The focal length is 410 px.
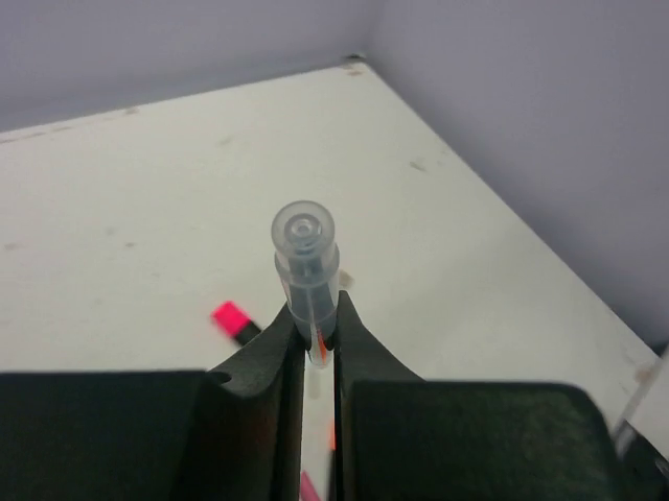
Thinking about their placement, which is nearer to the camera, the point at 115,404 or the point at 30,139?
the point at 115,404

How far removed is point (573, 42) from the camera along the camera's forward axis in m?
0.556

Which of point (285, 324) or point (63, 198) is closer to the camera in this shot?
point (285, 324)

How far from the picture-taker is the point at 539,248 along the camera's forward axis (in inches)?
24.64

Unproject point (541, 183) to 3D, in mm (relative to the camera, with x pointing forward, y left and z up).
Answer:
(659, -327, 115)

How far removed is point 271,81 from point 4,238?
17.00 inches

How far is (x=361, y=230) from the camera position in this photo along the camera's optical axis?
545mm

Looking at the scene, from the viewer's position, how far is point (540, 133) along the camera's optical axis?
63.3 cm

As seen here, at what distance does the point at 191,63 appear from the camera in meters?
0.577

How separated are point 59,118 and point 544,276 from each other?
0.699 meters

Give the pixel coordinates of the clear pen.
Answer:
(305, 252)

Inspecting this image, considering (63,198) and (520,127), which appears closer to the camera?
(63,198)

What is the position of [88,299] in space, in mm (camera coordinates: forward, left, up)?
(397, 248, -45)

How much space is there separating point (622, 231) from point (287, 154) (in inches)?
19.73

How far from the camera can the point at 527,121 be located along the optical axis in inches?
25.29

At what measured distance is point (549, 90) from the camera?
601mm

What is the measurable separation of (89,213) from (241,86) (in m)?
0.314

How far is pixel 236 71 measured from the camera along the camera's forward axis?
0.634 m
